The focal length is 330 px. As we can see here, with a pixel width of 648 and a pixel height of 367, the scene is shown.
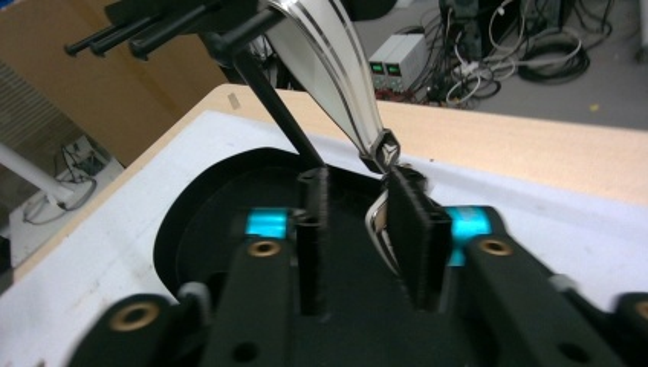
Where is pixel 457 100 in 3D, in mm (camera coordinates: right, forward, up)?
(537, 1326, 332)

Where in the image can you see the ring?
[378,230]

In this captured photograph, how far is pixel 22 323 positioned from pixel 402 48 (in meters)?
1.52

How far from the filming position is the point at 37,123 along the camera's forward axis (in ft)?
7.78

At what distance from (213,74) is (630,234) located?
199.6cm

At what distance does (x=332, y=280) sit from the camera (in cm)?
23.7

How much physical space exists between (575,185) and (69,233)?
1.871 feet

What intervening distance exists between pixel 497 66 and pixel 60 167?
8.216 feet

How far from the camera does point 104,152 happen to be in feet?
6.59

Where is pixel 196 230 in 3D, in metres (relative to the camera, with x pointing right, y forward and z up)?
(-0.128, 0.333, -0.047)

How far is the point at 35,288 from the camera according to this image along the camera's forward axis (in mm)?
385

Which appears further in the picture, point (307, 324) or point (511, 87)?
point (511, 87)

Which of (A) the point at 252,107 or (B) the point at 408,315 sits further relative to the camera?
(A) the point at 252,107

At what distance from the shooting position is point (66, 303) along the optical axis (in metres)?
0.34

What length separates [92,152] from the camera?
1.99 metres

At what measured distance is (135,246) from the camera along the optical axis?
359 mm

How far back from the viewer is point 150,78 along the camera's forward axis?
66.02 inches

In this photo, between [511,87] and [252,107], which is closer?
[252,107]
